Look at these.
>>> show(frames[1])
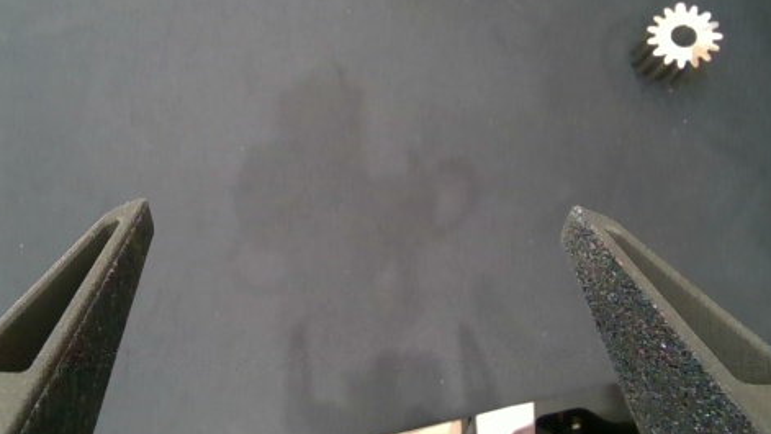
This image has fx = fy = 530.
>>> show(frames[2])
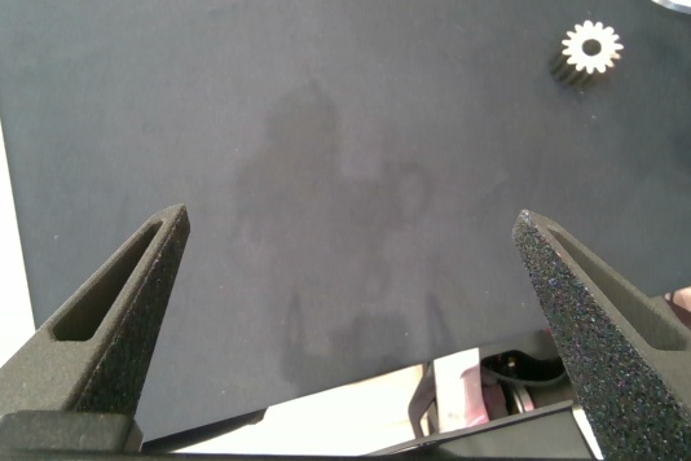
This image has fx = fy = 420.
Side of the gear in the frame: right.
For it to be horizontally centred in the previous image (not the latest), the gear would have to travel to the left.
